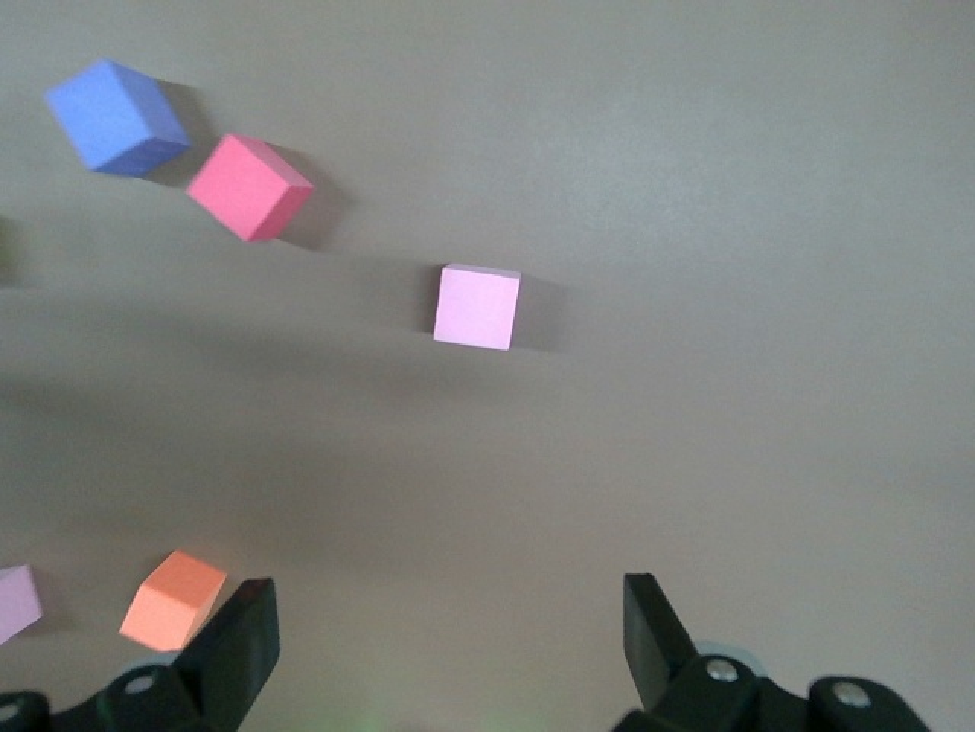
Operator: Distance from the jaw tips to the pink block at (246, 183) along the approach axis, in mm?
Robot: Around 313 millimetres.
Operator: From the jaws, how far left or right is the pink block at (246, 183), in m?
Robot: 0.176 metres left.
